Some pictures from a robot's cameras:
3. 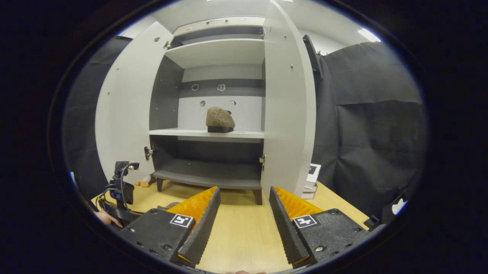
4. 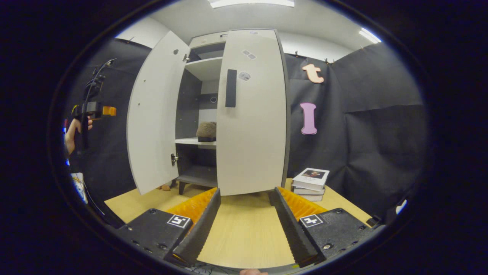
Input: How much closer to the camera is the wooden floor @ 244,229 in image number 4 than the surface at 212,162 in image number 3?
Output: 0.276 meters
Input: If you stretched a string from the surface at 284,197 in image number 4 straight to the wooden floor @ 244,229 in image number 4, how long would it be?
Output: About 0.332 meters
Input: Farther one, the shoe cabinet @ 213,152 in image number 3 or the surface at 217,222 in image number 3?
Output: The shoe cabinet @ 213,152 in image number 3
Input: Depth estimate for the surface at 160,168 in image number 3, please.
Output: About 0.445 meters
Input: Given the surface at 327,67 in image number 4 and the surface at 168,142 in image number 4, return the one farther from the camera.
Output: The surface at 327,67 in image number 4
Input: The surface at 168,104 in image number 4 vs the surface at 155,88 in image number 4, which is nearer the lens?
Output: The surface at 155,88 in image number 4
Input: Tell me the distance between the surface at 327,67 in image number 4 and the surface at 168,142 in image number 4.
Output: About 1.574 meters
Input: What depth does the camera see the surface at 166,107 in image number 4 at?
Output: About 0.419 meters
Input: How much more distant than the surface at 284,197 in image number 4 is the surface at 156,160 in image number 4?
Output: About 0.256 meters
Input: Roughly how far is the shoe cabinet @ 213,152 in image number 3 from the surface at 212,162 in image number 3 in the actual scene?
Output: About 0.079 meters
